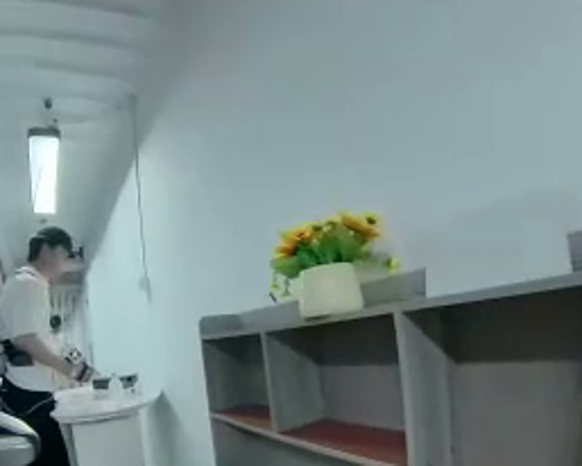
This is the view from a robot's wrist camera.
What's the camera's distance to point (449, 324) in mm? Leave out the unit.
443
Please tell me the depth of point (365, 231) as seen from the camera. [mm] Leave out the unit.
537
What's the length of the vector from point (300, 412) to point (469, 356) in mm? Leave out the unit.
338
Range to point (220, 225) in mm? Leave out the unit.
1037
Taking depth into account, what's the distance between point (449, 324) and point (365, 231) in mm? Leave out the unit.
184
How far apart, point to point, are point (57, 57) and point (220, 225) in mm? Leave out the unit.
1549
